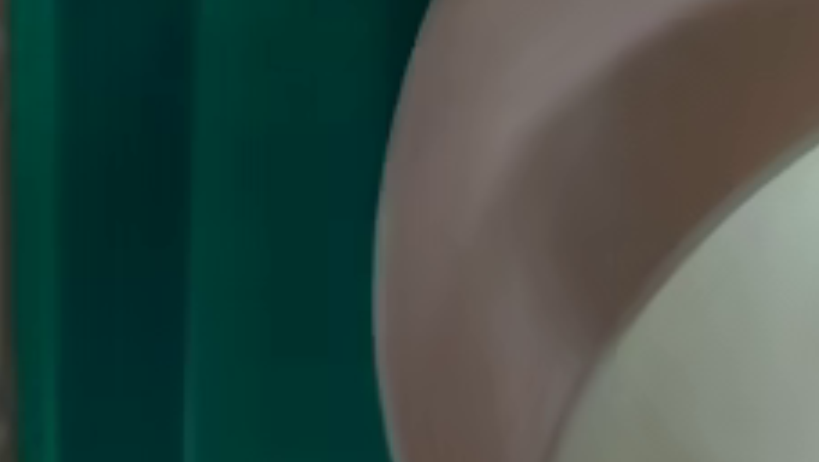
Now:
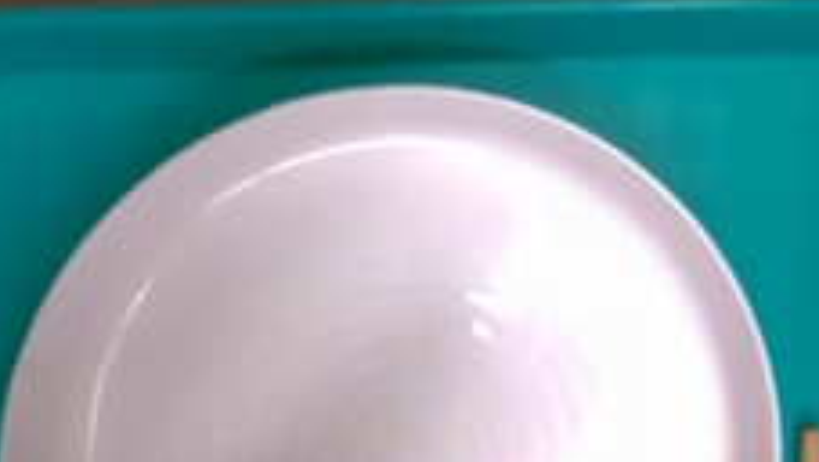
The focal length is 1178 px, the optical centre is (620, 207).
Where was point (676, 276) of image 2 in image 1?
out of view
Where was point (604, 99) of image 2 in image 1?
out of view
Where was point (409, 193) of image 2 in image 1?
out of view
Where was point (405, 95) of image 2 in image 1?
out of view
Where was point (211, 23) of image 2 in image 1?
out of view
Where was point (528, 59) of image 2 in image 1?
out of view
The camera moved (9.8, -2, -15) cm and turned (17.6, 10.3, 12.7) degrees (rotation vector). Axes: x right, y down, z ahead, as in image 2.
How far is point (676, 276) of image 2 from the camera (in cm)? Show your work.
Same point in image 1: out of view, so can't triangulate
Depth by eye ≈ 30.2 cm
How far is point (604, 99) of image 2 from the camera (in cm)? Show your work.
Same point in image 1: out of view, so can't triangulate
Depth by eye ≈ 31.2 cm
